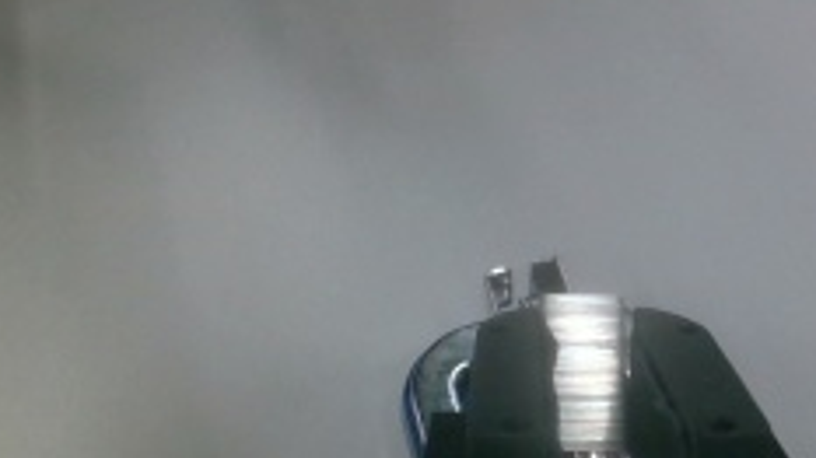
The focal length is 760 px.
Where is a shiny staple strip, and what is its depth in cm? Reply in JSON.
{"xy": [583, 365], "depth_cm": 9.6}
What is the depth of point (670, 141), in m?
0.211
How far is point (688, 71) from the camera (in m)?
0.225
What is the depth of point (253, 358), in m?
0.182
